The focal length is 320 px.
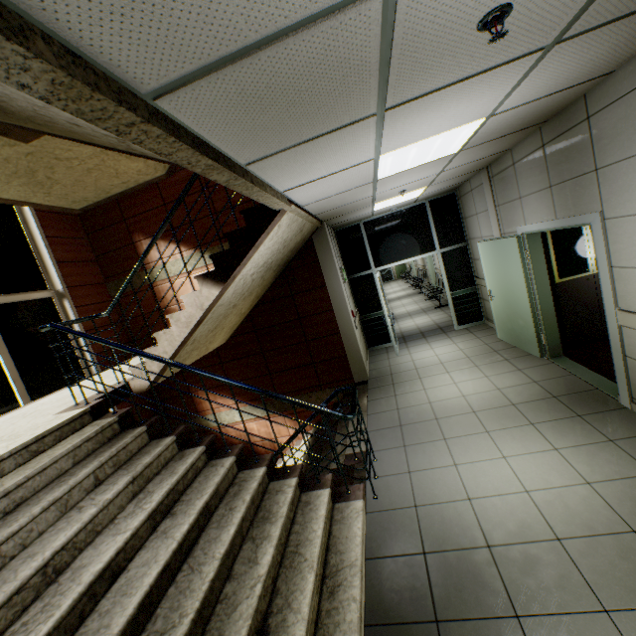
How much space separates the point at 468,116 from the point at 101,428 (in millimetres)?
4442

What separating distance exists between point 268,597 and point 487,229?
6540 millimetres

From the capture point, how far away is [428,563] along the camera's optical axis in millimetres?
2512

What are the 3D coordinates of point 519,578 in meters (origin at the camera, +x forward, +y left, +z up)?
(2.22, -1.41, -1.82)

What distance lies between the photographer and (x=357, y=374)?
6566mm

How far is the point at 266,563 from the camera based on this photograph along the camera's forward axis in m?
2.32

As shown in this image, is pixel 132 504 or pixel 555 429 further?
pixel 555 429

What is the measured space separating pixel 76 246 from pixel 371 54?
7377 mm

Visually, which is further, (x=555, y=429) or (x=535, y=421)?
(x=535, y=421)

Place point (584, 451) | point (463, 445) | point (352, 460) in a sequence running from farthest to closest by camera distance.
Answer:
point (352, 460)
point (463, 445)
point (584, 451)

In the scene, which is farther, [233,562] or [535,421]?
[535,421]

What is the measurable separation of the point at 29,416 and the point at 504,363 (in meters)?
6.95

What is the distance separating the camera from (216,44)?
1.10 meters

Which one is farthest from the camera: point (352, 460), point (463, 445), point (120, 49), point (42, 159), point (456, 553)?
point (42, 159)

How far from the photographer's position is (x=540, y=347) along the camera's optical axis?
17.0ft

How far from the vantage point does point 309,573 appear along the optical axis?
2338 mm

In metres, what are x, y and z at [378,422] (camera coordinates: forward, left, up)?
(4.80, -0.91, -1.58)

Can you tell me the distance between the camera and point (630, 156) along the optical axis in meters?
2.70

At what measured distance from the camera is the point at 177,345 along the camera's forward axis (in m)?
4.07

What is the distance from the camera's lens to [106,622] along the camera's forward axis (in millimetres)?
1832

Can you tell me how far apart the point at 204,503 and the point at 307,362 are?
417 centimetres

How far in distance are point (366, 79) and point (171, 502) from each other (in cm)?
336

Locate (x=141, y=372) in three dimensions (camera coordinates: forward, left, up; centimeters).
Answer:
(423, 234, -72)
